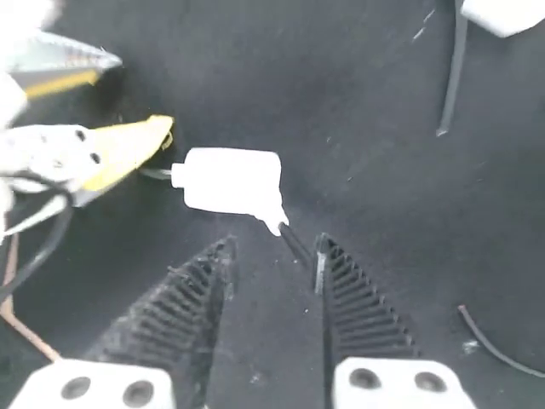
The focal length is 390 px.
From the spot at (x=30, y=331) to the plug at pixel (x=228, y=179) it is 168 mm.
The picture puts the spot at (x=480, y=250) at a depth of 237 mm.
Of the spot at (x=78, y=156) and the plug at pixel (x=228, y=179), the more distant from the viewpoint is the plug at pixel (x=228, y=179).
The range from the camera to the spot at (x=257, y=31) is 198 mm.
